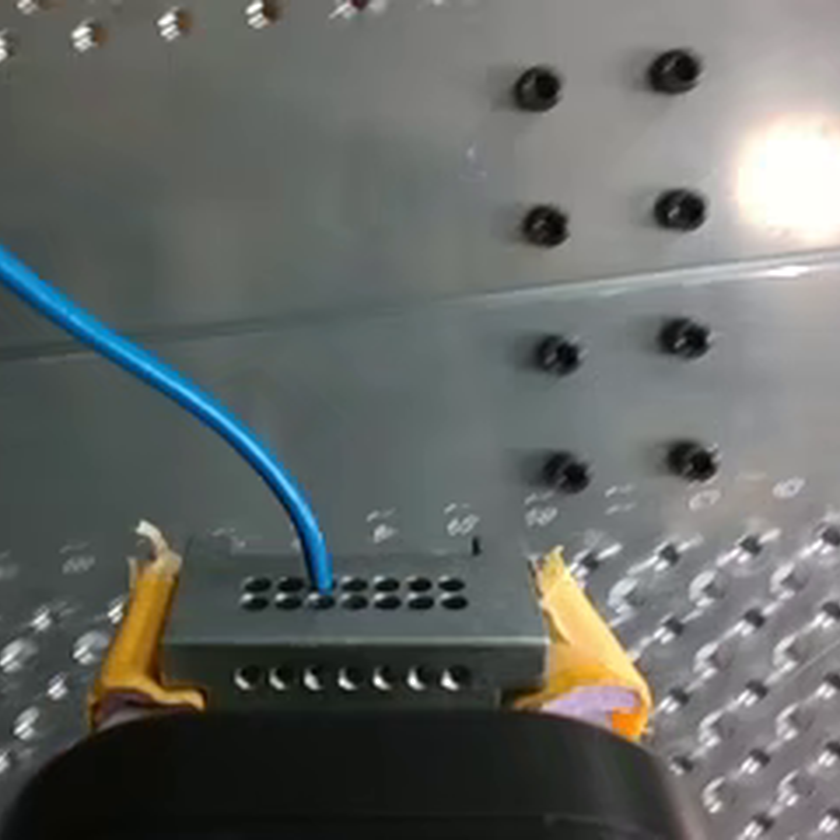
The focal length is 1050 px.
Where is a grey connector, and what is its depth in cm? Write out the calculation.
Location: (362, 659)
Edges: (171, 620), (545, 640)
Size in the image = sqrt((545 - 171)**2 + (640 - 620)**2) = 375 px
Physical size ~ 4.0 cm
Depth = focal length * physical size / size in the image = 1050 * 4.0 / 375 = 11.2 cm
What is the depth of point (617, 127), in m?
0.239
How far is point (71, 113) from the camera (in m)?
0.243
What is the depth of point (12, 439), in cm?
26.4
